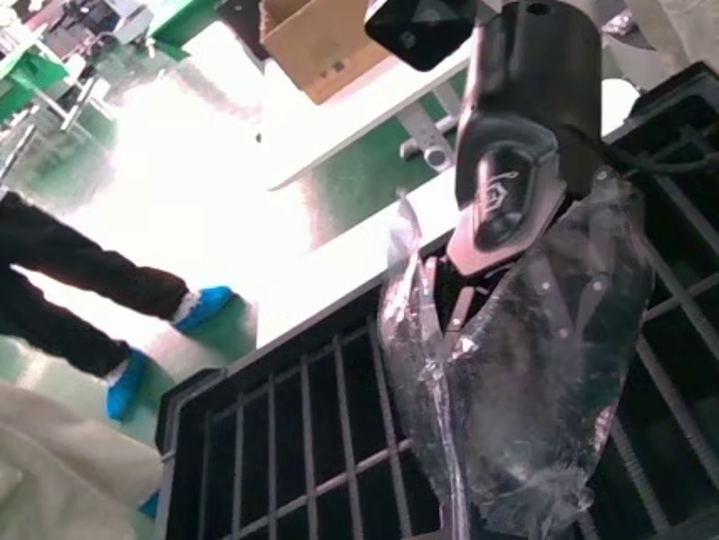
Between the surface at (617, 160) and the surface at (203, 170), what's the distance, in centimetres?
350.1 centimetres

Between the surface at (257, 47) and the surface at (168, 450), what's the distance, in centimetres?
131.2 centimetres

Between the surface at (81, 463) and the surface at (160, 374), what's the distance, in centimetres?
82.0 centimetres

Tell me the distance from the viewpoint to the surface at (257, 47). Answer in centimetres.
171.3 centimetres

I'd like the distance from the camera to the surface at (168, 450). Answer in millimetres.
631 millimetres

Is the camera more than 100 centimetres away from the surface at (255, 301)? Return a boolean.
true

